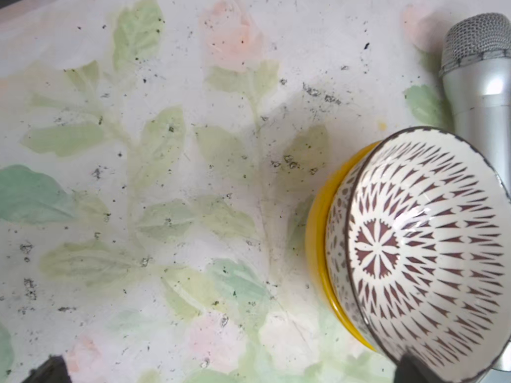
<question>From the middle of the image, which direction, left or right, should a sideways sweep go so that it meets the silver microphone at (481,58) on its way to the border?
a: left
b: right</question>
<answer>b</answer>
<question>Sweeping your eyes across from the right edge, would the silver microphone at (481,58) be seen after or before the midpoint?
a: after
b: before</question>
<answer>b</answer>
